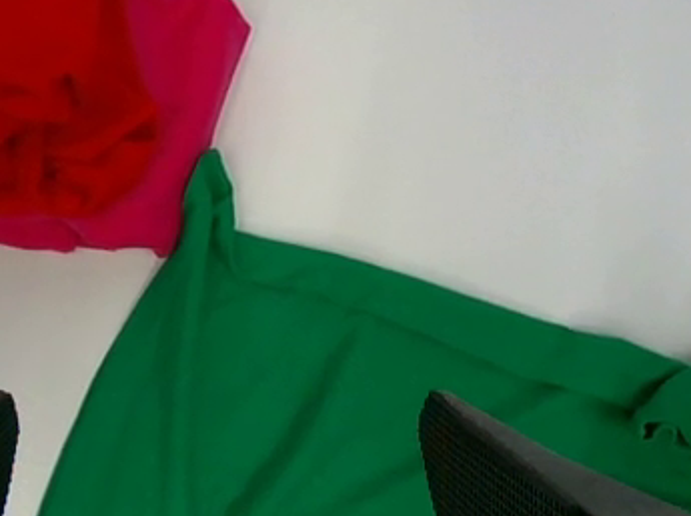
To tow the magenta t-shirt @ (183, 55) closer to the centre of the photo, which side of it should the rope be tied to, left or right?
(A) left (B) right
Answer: (B) right
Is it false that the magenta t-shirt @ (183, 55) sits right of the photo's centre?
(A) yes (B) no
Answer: (A) yes
